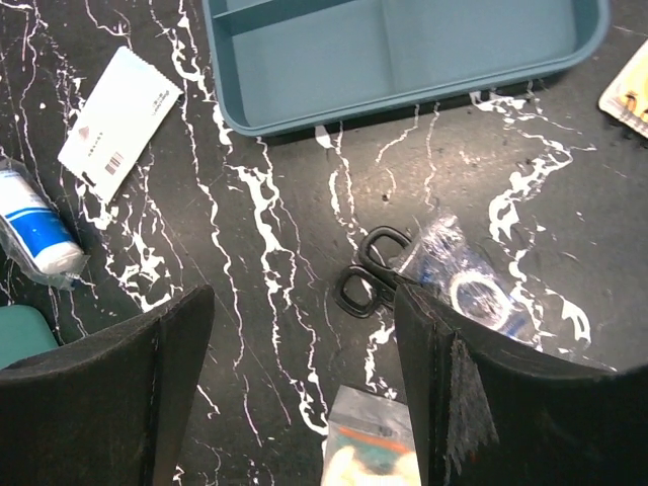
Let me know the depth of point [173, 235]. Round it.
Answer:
~29 centimetres
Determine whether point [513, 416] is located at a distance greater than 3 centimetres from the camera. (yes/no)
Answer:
yes
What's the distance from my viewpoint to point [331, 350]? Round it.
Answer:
~27 centimetres
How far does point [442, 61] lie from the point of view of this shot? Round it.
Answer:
~24 centimetres
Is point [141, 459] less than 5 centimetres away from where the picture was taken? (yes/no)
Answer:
no
